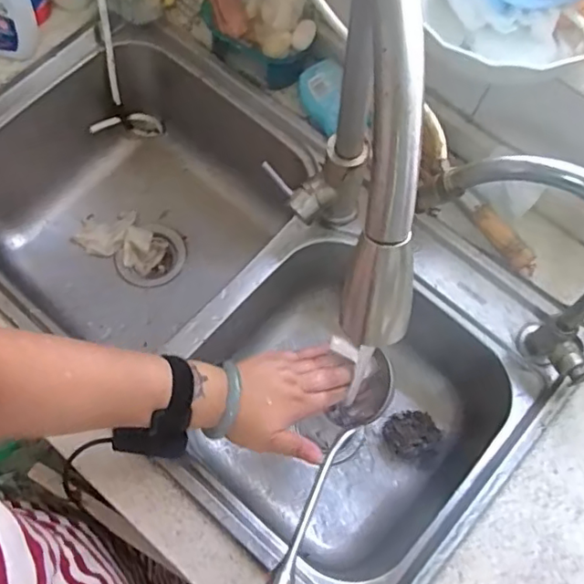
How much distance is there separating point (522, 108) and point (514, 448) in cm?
38.2

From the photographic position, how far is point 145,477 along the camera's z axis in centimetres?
57.9

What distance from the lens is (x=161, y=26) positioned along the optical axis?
0.824 meters

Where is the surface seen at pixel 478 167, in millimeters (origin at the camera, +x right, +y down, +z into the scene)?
(146, -96, 467)

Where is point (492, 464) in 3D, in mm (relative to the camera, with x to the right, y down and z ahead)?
(211, 185, 600)

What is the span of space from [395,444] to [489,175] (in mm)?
415

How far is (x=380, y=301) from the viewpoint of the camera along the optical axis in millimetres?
395

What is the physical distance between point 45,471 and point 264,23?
2.010ft

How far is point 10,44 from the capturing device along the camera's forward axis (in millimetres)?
764

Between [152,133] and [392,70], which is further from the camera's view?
[152,133]

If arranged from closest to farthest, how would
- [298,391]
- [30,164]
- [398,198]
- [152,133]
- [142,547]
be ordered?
[398,198], [298,391], [142,547], [30,164], [152,133]

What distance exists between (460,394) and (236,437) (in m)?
0.369

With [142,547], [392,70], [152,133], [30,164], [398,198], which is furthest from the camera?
[152,133]

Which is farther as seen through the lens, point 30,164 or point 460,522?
point 30,164

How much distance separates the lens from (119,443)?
51.5cm

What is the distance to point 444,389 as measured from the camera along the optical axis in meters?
0.776

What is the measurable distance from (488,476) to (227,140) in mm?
650

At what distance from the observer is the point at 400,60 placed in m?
0.314

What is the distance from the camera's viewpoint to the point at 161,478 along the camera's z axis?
0.581 metres

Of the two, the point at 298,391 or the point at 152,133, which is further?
the point at 152,133

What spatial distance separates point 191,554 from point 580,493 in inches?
16.10

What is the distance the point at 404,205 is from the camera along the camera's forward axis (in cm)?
35.2

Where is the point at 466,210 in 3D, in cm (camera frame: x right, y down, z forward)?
(20.5, -9.3, 69.5)
